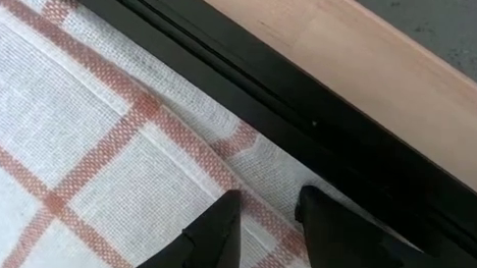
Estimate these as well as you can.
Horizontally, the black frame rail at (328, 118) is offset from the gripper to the right.
